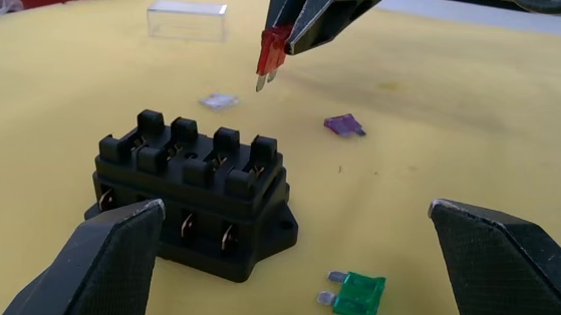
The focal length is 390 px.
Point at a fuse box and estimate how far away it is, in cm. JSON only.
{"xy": [194, 193], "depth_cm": 13.7}
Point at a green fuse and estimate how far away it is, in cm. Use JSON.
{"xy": [358, 296], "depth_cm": 13.0}
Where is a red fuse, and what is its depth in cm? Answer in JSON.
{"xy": [268, 50], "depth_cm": 12.5}
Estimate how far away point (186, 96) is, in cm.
25.6
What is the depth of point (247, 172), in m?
0.14
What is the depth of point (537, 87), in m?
0.31
